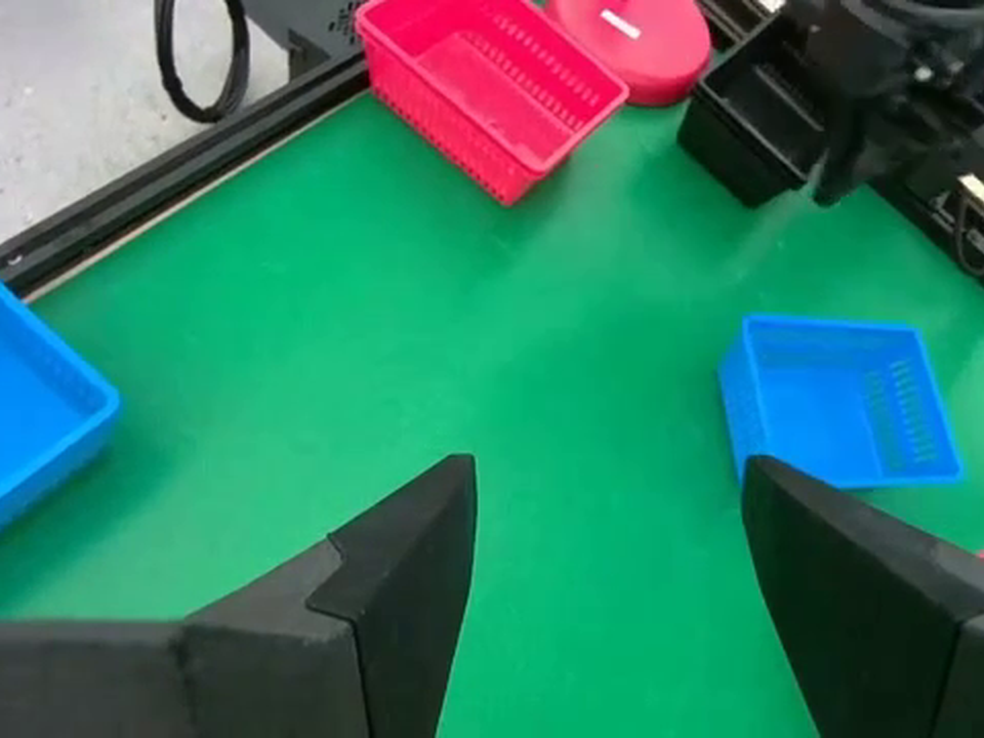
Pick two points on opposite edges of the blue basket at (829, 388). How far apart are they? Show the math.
True size ≈ 15.2 cm
Edge pixels: (724, 401), (941, 401)
Apparent size = 941 - 724 = 217 px
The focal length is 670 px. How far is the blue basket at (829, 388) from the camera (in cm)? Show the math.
Distance from the camera = focal length × true size / apparent size = 670 × 15.2 / 217 = 46.9 cm
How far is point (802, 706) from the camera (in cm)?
39.7
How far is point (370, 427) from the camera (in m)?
0.376
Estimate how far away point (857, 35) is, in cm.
31.8
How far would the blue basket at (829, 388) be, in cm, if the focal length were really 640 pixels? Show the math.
Distance from the camera = focal length × true size / apparent size = 640 × 15.2 / 217 = 44.8 cm
